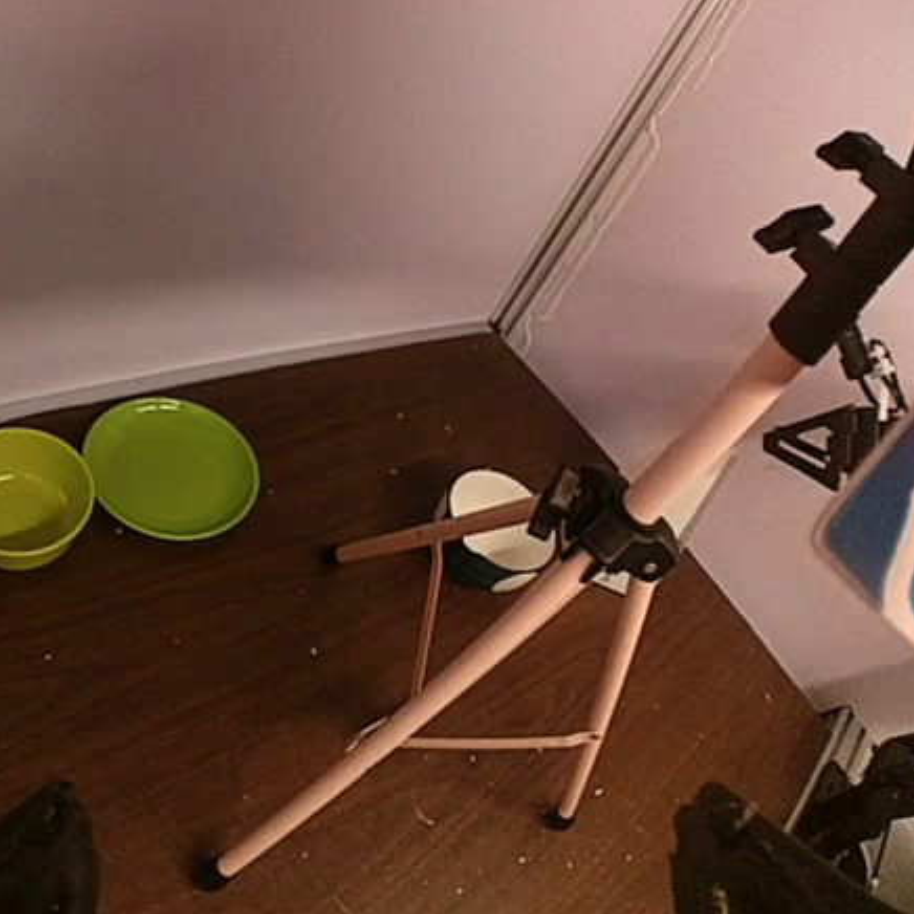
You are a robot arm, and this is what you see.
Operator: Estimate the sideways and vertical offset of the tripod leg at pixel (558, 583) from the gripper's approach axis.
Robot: Right by 7.4 centimetres, down by 8.1 centimetres.
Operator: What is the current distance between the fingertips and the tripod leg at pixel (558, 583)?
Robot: About 21.7 centimetres.
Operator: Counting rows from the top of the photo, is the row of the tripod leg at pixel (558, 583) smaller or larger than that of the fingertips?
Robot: Smaller.
